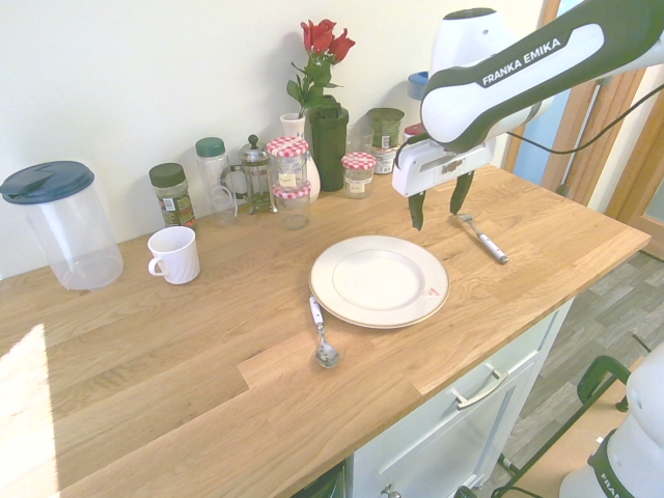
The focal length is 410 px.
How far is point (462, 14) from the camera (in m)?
0.52
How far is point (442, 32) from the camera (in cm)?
53.6
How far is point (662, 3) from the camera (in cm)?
30.8
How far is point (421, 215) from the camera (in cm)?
71.9
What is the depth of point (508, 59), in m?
0.40
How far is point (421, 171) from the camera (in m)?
0.64
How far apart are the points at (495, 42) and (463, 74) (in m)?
0.11
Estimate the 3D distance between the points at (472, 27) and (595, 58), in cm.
20.6
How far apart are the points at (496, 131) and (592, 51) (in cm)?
14.1
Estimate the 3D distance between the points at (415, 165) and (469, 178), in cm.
15.1
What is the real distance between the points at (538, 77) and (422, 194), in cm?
31.3
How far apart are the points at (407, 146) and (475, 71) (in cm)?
19.4
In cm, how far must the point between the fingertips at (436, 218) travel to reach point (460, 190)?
6.7
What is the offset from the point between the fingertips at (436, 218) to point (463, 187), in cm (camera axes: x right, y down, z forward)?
3.9, -5.3, -3.5
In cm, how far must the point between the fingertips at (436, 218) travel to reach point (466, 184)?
8.2
